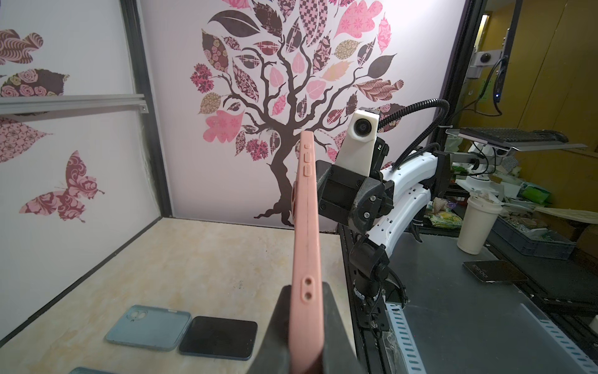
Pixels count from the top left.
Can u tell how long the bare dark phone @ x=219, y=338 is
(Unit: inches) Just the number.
5.8
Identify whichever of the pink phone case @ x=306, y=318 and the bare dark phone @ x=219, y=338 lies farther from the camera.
bare dark phone
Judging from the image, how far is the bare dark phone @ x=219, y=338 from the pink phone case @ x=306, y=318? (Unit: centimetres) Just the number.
50.0
